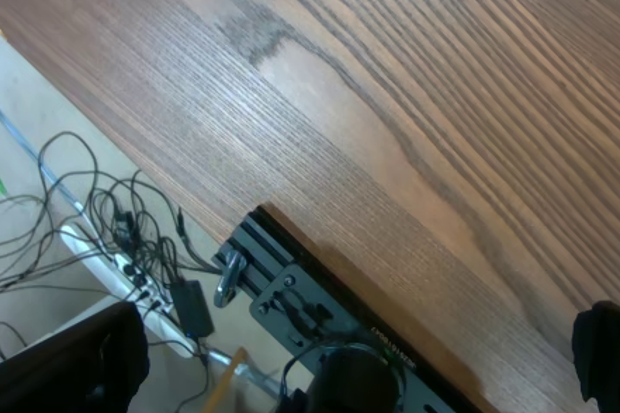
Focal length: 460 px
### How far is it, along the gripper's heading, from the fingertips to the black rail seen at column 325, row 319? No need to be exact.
0.19 m

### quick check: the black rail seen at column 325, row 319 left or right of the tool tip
left

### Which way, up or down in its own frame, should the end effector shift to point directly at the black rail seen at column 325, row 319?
down

